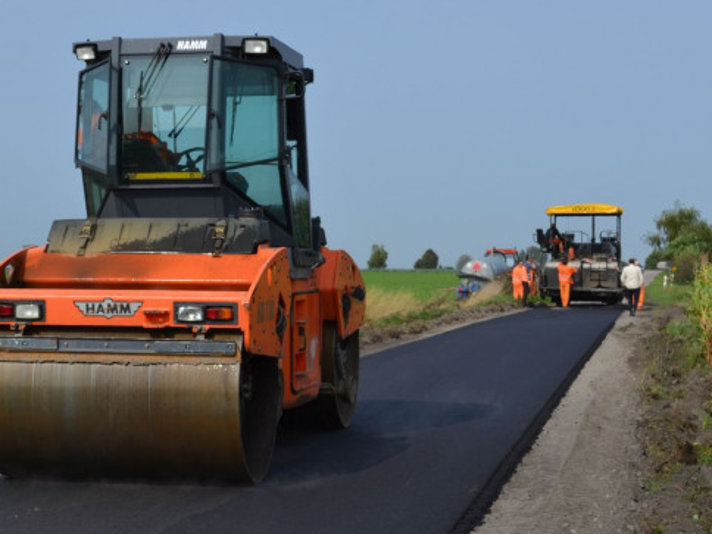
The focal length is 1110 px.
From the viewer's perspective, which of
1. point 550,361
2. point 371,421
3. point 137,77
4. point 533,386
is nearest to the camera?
point 137,77

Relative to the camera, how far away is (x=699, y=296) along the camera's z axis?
15677 mm

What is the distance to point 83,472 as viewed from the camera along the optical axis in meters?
6.77

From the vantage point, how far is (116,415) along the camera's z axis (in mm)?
6483

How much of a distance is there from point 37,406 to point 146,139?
2.33 m

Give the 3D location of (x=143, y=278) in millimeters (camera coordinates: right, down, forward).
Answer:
(-1362, 75, 7048)

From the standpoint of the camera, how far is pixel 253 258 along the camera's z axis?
23.4 ft

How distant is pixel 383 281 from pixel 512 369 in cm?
5081

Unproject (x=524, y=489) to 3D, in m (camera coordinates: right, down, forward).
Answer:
(1.08, 1.42, 7.20)

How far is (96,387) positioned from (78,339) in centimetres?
32

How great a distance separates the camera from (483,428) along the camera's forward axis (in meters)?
9.49

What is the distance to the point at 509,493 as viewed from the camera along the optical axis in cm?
706

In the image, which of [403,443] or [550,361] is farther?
[550,361]

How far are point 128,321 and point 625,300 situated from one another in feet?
101

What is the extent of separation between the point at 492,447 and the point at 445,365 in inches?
239

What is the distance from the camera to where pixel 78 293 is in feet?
21.7

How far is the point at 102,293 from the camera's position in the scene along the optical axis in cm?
658

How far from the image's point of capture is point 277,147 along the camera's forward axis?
323 inches

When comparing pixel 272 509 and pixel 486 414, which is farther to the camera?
pixel 486 414

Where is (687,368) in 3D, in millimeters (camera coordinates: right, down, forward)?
(4268, 1308, 14613)

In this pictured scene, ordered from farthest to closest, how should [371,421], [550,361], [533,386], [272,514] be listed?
[550,361]
[533,386]
[371,421]
[272,514]

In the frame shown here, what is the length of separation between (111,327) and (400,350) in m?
10.6

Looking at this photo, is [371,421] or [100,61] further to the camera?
[371,421]
